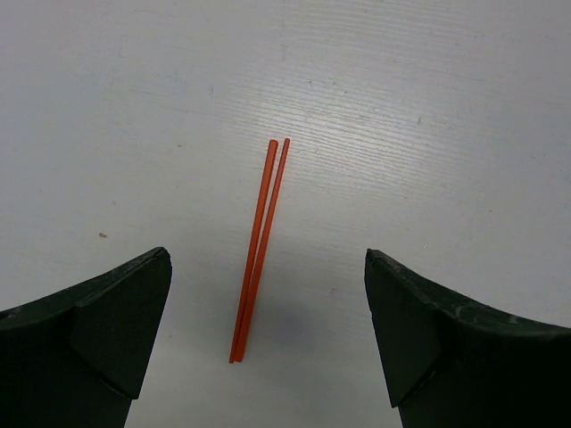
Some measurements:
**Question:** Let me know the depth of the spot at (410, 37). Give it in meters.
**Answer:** 0.266 m

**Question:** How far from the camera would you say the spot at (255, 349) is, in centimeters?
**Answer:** 29.3 cm

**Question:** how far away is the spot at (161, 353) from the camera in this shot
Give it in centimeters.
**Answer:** 30.0 cm

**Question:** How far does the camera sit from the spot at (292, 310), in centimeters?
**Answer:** 28.9 cm

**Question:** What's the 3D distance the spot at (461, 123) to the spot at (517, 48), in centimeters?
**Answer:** 6.8 cm

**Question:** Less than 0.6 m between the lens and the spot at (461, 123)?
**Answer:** Yes

